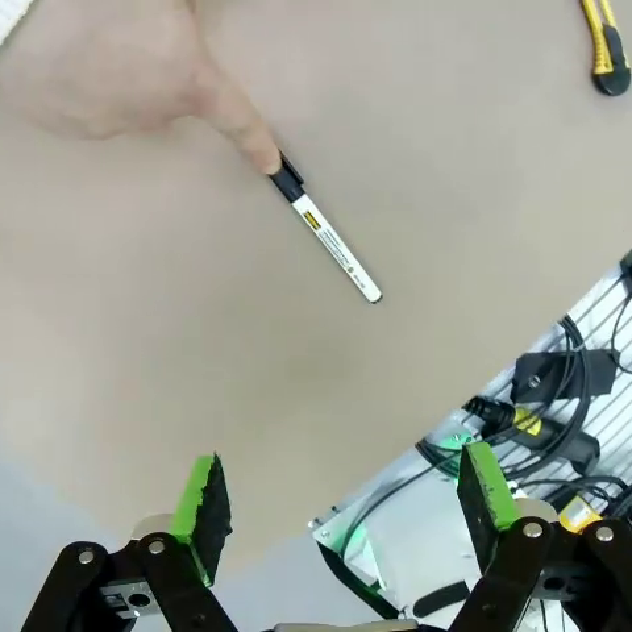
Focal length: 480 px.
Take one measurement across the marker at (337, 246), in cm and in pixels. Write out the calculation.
Actual size ≈ 11.0 cm
Edges: (279, 169), (377, 300)
Apparent size = √((377 − 279)² + (300 − 169)²) = 164 px
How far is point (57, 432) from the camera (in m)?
0.35
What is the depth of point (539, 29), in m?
0.27
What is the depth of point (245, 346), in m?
0.34
